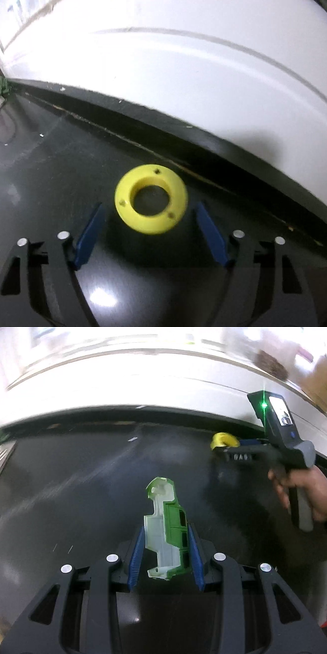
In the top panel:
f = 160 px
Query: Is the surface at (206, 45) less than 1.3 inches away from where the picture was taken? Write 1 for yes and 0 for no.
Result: 0
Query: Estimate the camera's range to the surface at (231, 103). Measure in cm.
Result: About 9.5 centimeters
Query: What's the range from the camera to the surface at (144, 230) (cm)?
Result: About 10.9 centimeters
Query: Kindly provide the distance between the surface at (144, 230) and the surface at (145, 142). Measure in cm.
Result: About 9.2 centimeters
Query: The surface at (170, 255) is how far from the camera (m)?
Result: About 0.118 meters
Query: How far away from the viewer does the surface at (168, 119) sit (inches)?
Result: About 5.5 inches
